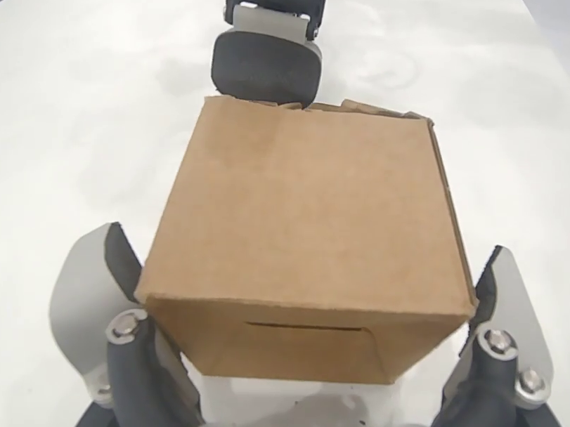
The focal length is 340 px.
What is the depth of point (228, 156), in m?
0.104
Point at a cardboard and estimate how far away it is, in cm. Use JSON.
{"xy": [306, 249], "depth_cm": 8.7}
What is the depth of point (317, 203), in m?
0.095
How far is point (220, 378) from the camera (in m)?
0.138
